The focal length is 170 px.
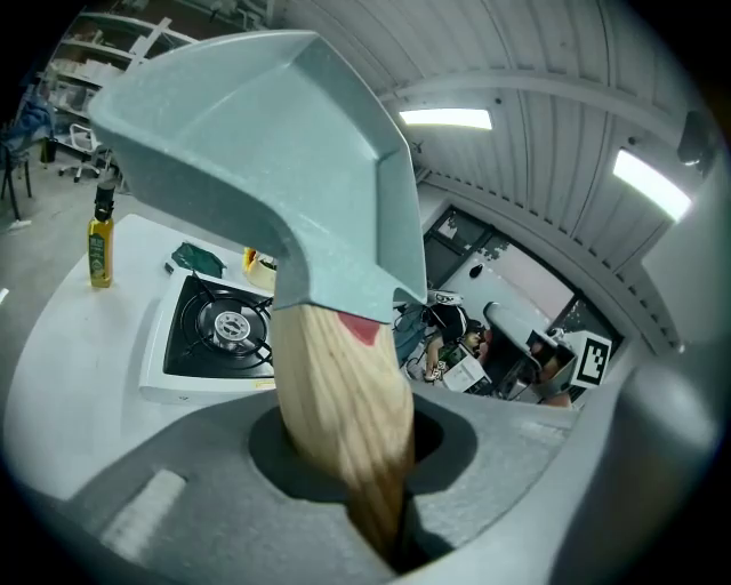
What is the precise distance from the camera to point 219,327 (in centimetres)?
25.9

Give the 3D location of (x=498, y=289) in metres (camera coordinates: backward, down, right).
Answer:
(-2.294, -0.012, 2.151)

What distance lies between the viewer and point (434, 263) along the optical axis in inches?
121.10

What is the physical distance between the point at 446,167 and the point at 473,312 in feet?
8.600

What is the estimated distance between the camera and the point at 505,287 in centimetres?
223.1

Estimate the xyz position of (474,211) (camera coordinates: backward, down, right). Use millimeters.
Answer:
(-2599, -1402, 2014)

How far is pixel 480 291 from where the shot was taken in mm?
2478

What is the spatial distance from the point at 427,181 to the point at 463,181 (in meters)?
0.785

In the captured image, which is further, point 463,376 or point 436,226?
point 436,226

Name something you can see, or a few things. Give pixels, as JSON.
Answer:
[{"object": "pan", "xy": [262, 170]}, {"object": "bottle", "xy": [102, 246]}, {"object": "handle", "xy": [342, 399]}, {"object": "green cloth", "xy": [197, 258]}]

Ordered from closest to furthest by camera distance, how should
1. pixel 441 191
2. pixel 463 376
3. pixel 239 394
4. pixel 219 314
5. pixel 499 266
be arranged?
pixel 239 394 → pixel 219 314 → pixel 463 376 → pixel 499 266 → pixel 441 191

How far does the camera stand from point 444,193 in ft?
9.521

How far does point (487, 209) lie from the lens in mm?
2307

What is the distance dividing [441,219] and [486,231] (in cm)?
90.8

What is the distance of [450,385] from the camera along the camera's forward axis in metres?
1.807

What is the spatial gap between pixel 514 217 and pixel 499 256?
0.680 m

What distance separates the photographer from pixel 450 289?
9.245ft

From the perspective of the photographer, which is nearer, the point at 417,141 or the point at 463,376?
the point at 463,376
